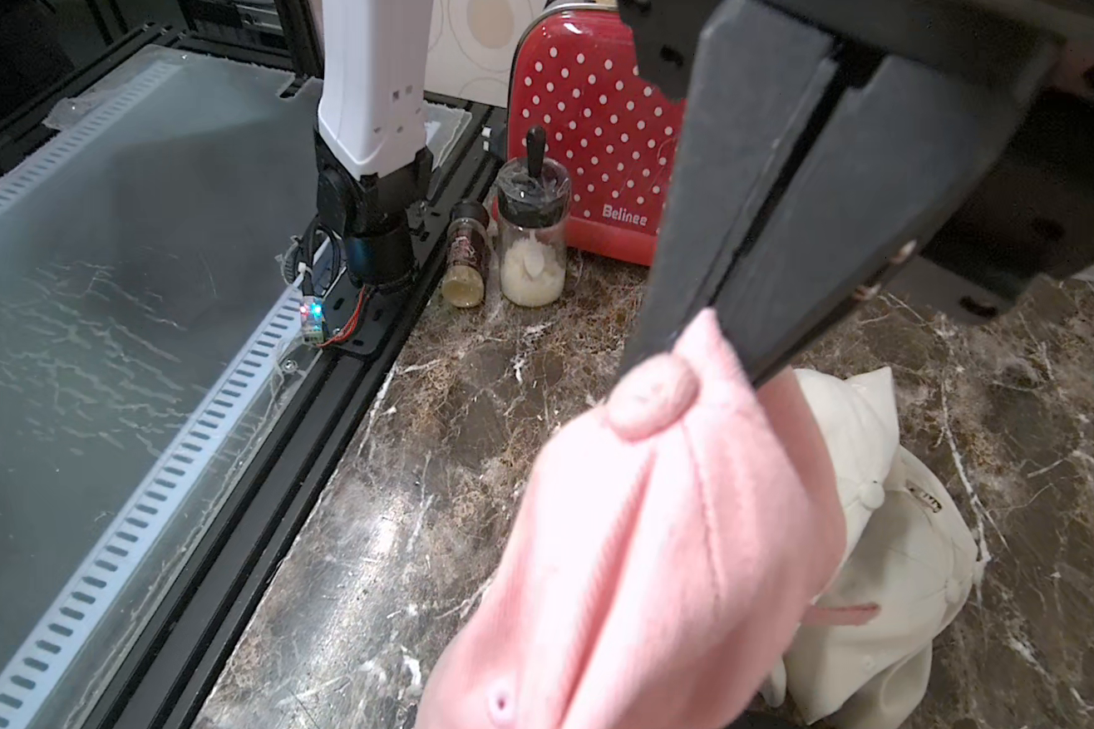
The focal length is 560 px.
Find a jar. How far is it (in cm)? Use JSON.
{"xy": [531, 195], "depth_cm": 45.8}
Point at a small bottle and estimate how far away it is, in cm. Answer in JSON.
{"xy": [465, 275], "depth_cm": 51.7}
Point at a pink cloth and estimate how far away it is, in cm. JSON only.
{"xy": [676, 545], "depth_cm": 7.5}
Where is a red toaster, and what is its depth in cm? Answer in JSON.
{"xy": [609, 120], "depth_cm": 48.1}
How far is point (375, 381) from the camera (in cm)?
49.5
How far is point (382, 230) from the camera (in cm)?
49.1
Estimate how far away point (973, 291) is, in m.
0.120
